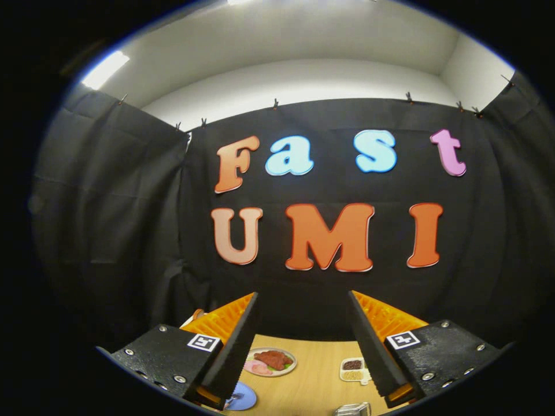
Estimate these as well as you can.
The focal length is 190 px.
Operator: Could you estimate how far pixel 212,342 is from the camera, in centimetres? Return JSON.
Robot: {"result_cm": 6.4}
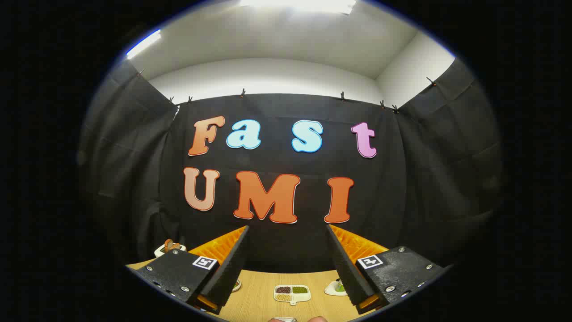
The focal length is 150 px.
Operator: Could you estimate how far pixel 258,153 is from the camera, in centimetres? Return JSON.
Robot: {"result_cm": 81.0}
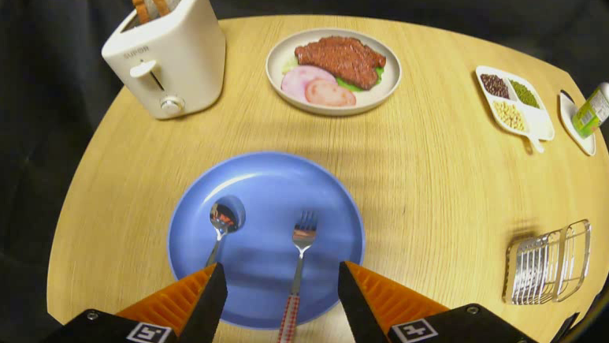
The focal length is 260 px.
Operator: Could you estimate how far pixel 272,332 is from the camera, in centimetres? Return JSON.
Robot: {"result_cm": 21.5}
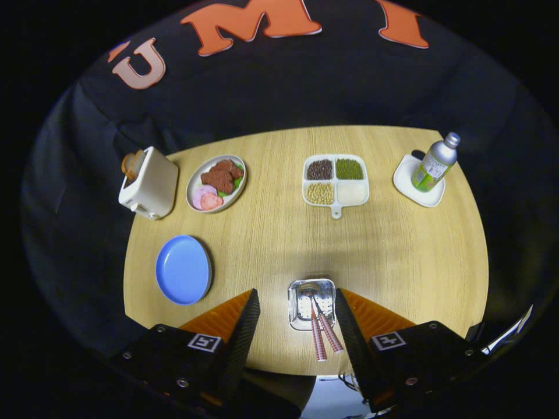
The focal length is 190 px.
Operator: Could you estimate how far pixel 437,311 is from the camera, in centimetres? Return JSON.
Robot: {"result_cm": 22.7}
